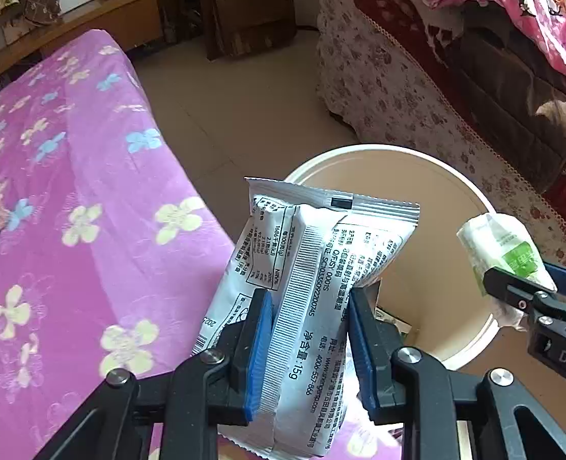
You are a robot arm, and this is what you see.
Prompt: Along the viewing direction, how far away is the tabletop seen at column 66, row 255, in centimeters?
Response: Approximately 18.8 cm.

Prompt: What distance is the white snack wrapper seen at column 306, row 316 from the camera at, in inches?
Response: Approximately 4.6 in.

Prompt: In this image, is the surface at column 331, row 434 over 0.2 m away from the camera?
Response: No.

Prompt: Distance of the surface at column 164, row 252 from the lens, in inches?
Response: Approximately 7.4 in.

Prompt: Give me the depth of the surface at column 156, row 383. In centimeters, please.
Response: Approximately 7.5 cm.

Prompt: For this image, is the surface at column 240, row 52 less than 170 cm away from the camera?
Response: Yes.

